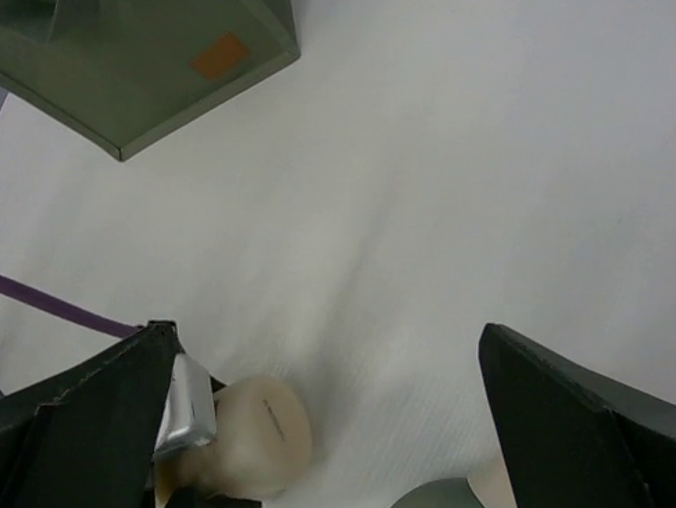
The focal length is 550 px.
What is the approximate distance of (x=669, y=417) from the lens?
8.3 cm

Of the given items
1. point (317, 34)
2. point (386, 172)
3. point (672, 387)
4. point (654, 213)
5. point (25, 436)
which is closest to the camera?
point (25, 436)

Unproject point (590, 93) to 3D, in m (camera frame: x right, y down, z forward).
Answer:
(0.166, -0.105, 0.359)

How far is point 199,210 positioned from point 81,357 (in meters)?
0.205

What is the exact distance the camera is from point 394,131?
0.432 metres

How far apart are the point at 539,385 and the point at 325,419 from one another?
0.305 meters

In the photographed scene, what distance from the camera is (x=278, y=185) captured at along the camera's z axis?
48.0 cm

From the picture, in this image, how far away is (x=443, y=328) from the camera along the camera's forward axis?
0.368 meters

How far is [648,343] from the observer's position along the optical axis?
0.304 meters

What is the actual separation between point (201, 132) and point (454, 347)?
0.345 meters

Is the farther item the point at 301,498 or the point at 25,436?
the point at 301,498

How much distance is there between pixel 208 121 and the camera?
1.812 feet

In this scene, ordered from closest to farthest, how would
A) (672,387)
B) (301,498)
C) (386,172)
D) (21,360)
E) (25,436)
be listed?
(25,436) → (672,387) → (301,498) → (386,172) → (21,360)

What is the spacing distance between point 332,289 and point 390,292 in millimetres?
50

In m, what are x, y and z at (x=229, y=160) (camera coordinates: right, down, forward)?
(-0.104, -0.089, 0.521)

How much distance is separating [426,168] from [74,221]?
0.438 m

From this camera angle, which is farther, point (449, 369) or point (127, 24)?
point (127, 24)

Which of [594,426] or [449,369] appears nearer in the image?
[594,426]

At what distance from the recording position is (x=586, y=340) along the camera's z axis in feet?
1.052

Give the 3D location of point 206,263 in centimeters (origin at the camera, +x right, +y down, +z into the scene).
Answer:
(-12.2, 0.8, 50.1)

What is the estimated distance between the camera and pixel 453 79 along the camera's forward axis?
417mm

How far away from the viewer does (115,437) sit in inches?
4.27

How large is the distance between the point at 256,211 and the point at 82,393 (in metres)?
0.396
